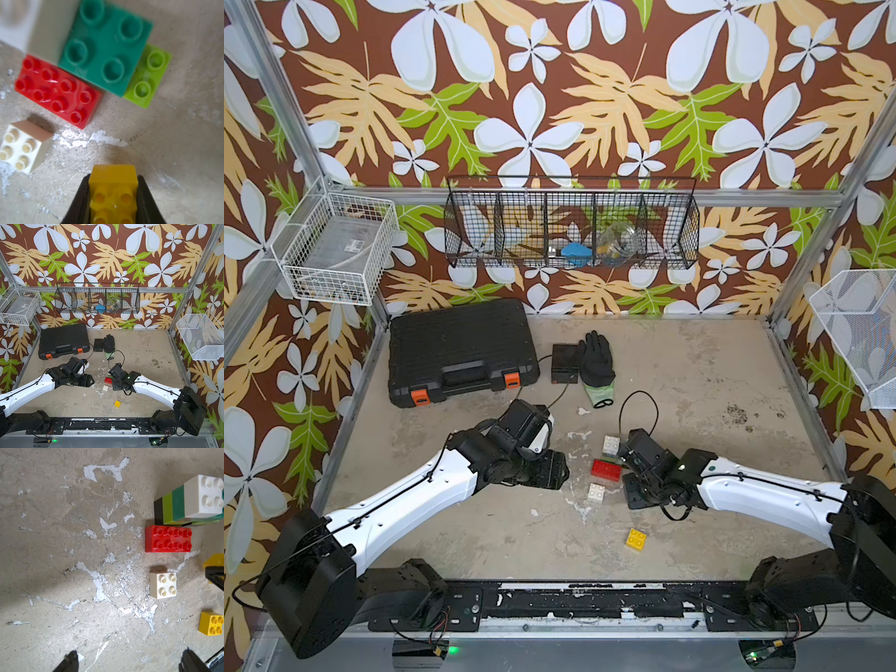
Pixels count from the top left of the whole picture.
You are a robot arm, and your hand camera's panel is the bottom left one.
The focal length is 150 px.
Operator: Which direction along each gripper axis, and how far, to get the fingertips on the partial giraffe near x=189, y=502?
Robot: Right 2.2 inches, up 3.0 inches, forward 4.1 inches
